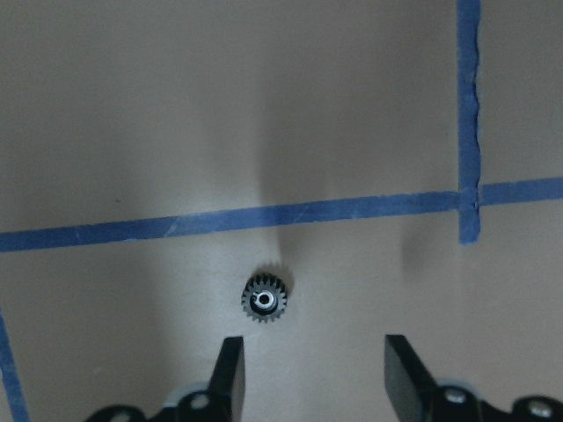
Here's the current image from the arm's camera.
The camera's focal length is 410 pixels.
- What is the Euclidean distance between point (x=158, y=67) and point (x=442, y=296)?
Options: 17 centimeters | 31 centimeters
- 17 centimeters
- Where along the depth axis is point (x=248, y=355), counting from the camera?
Options: 21 centimeters | 13 centimeters | 8 centimeters
- 21 centimeters
- Is point (x=517, y=256) more than 40 centimeters from where the picture was taken?
Options: Yes | No
- No
- how far away is point (x=258, y=57) from the camera in this shot
Options: 18 centimeters | 9 centimeters | 37 centimeters | 4 centimeters
- 18 centimeters
- What depth would a depth sensor at the camera report for point (x=190, y=396)?
Options: 19 centimeters | 6 centimeters | 11 centimeters
- 11 centimeters
- Depth to point (x=158, y=67), please.
Options: 33 centimeters | 10 centimeters | 18 centimeters | 59 centimeters
- 18 centimeters
- what is distance of point (x=442, y=296) to the camera
Options: 6 centimeters | 11 centimeters | 20 centimeters | 4 centimeters
- 20 centimeters
